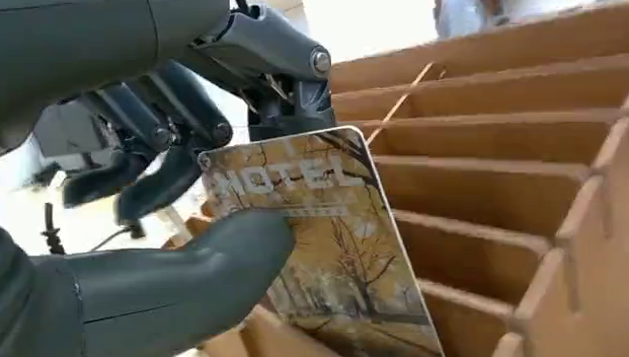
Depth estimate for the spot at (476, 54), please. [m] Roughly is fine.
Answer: 0.22m.
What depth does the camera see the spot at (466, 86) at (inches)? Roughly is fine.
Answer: 8in.
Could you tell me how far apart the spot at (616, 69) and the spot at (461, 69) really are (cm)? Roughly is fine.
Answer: 8cm.
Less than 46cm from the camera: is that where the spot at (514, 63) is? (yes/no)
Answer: Yes.
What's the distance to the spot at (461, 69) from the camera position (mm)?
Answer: 227mm.
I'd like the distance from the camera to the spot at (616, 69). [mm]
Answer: 154mm.
